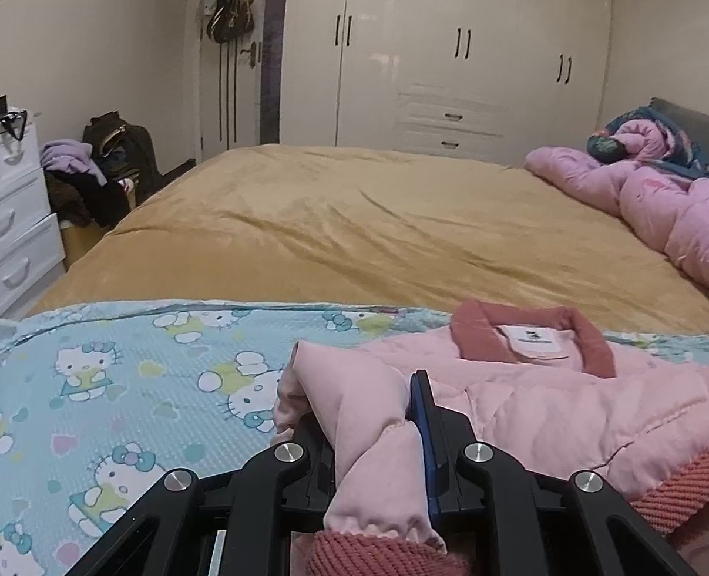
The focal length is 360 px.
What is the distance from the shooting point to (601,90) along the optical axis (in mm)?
1975

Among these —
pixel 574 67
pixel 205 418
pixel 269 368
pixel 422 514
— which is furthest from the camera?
pixel 574 67

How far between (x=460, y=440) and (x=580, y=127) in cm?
295.6

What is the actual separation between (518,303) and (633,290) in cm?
34.7

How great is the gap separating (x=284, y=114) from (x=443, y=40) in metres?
1.18

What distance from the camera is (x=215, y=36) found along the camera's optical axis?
2.12 meters

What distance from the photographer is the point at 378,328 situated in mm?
459

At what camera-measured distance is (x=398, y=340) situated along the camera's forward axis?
411 mm

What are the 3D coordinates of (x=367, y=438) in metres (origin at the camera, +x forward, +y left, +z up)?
(0.083, -0.003, -0.037)

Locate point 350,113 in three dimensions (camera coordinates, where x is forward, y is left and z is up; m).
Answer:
(2.223, 0.039, 1.168)

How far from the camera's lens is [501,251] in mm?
701

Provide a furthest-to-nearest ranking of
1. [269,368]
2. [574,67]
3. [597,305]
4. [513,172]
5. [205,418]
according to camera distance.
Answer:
[574,67], [513,172], [597,305], [269,368], [205,418]

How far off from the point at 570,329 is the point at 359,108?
2181mm

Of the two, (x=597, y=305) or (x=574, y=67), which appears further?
(x=574, y=67)

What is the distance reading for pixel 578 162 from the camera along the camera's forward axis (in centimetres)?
119.7

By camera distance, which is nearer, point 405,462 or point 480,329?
point 405,462

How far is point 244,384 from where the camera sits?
37.4 centimetres

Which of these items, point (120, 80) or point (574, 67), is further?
point (574, 67)

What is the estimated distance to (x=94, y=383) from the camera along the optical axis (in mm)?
337

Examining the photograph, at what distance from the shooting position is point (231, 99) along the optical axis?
96.68 inches

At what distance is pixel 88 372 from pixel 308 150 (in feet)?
4.08

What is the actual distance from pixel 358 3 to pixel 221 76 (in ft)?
4.05

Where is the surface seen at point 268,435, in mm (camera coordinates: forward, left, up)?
(323, 85, -141)
